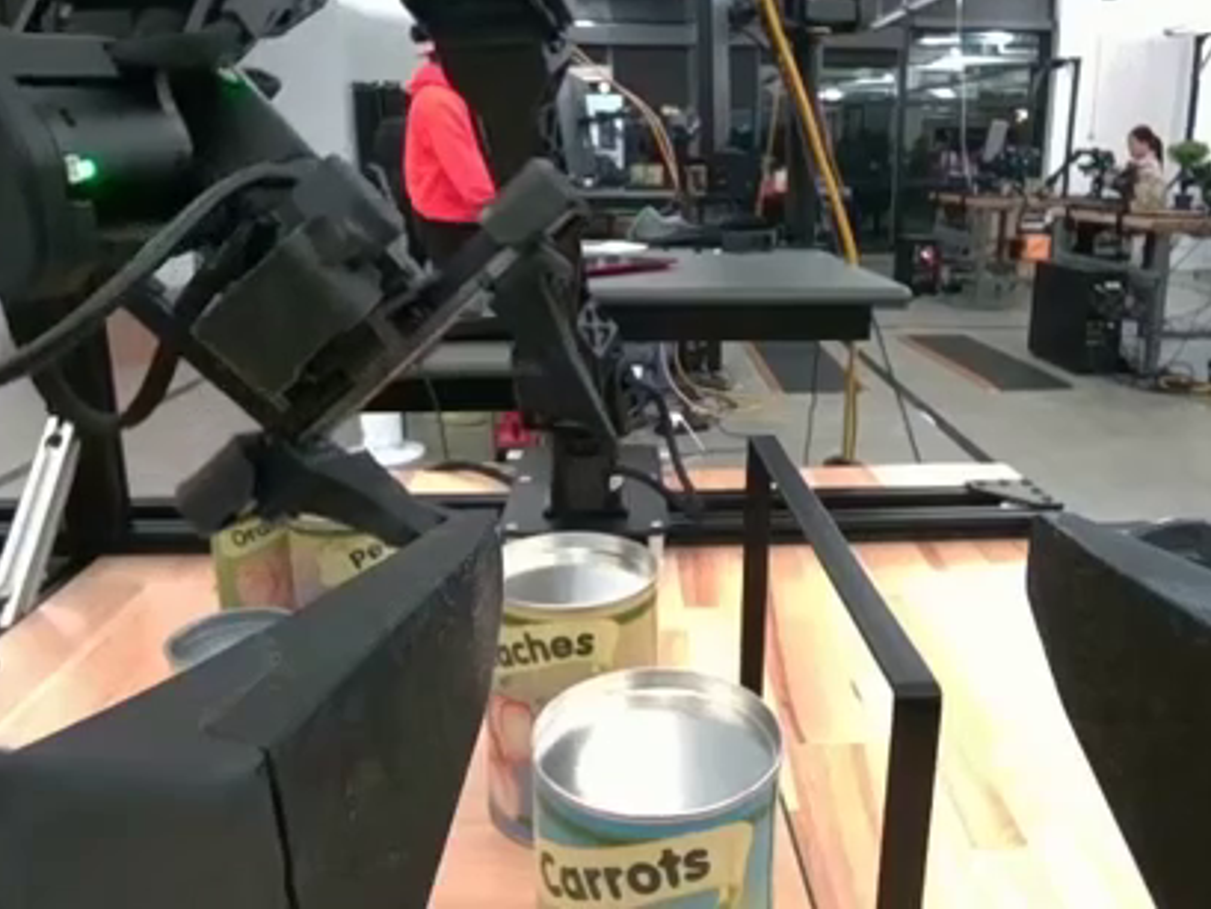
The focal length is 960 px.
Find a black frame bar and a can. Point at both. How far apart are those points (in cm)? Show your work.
Black frame bar: at (818, 534), depth ≈ 28.8 cm
Can: at (658, 741), depth ≈ 26.4 cm
Offset in the image plane ≈ 7.1 cm
Depth offset = 28.8 - 26.4 = 2.4 cm
Straight-line distance = √(offset in the image plane² + depth offset²) = √(7.1² + 2.4²) = 7.5 cm
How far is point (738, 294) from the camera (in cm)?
108.5
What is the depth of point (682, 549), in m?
0.72
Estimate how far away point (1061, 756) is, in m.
0.49
